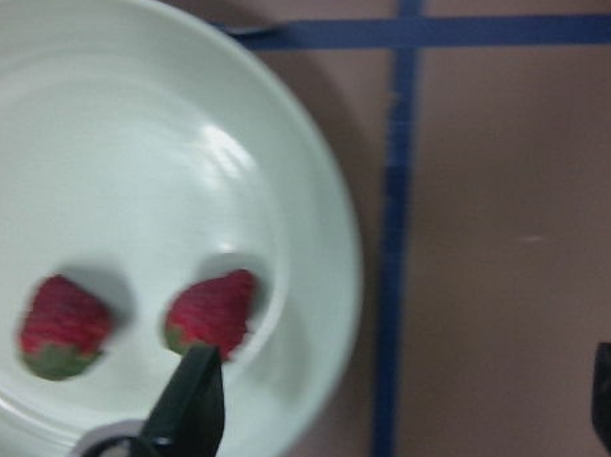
Is the spot at (342, 400) less than 600 millimeters from the camera?
Answer:
Yes
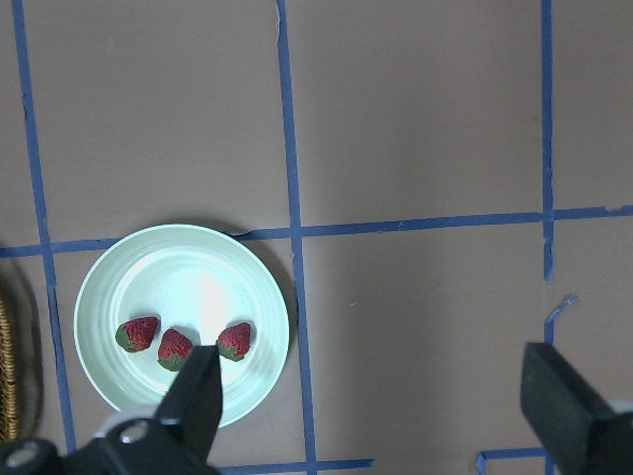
Is the spot at (227, 412) less than 1200 millimeters from the camera?
Answer:
Yes
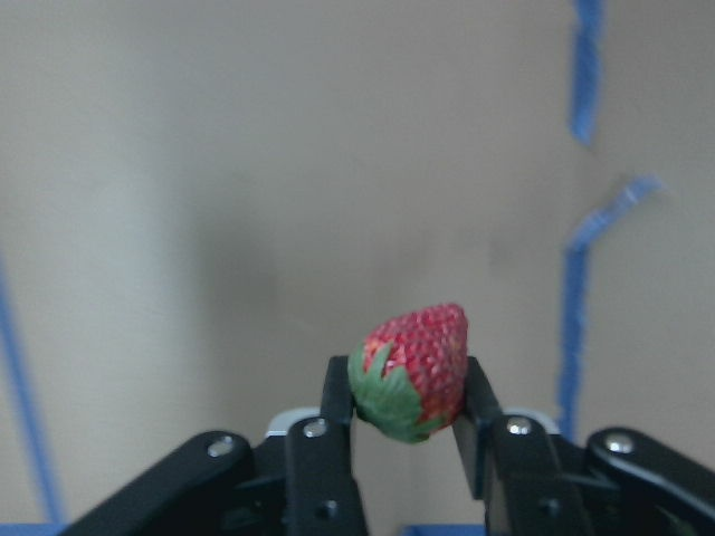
Is the spot at (411, 436) less than 300 millimeters from the camera?
Answer:
Yes
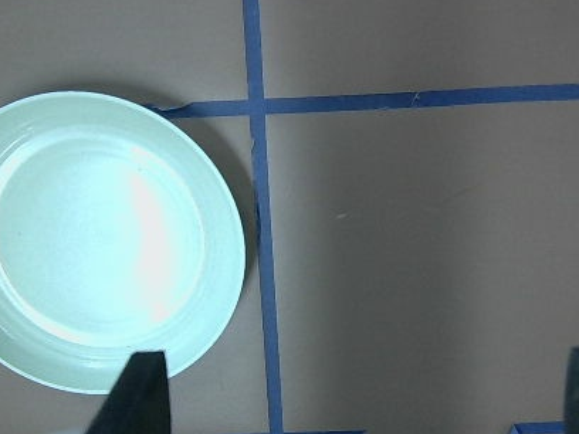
Is the spot at (379, 134) less than 970 millimeters from the camera?
Answer:
Yes
